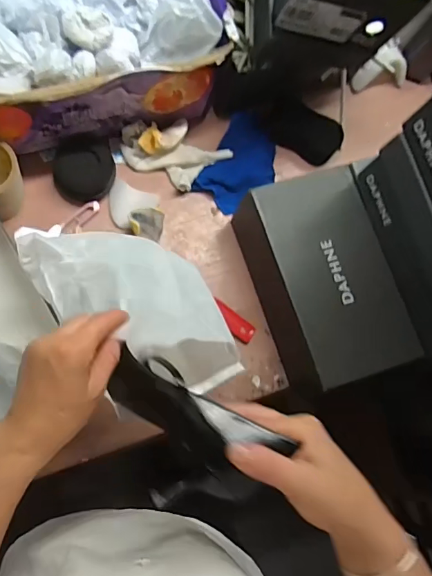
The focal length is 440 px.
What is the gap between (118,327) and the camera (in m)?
0.35

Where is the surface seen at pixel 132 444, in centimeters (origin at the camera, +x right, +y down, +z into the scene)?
(-11.9, 21.9, 57.1)

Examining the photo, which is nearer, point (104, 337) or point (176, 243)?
point (104, 337)

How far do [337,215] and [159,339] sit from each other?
0.39 m

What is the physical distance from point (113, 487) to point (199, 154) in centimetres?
70.5

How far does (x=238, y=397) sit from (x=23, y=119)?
19.42 inches

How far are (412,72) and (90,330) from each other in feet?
2.57

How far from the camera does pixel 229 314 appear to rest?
67.9 centimetres

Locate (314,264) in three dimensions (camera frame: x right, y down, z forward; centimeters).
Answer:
(12.6, -2.5, 65.2)

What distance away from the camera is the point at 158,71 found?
621 mm

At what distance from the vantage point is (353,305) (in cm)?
64.9

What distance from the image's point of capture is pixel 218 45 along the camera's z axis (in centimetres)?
64.9

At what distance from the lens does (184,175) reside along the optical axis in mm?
719

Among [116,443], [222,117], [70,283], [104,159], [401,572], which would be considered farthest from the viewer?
[222,117]

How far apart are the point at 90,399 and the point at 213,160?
511 millimetres

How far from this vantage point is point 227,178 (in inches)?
29.22

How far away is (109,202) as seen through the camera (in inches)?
26.88

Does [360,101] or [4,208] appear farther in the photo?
[360,101]

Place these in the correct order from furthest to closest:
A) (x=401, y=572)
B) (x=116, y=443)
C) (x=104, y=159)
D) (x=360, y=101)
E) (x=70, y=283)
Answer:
(x=360, y=101)
(x=104, y=159)
(x=116, y=443)
(x=70, y=283)
(x=401, y=572)

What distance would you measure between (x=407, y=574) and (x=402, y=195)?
1.497ft

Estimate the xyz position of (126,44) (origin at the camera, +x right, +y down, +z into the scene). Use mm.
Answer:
(-136, -333, 655)

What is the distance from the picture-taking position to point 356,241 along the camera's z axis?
675 millimetres
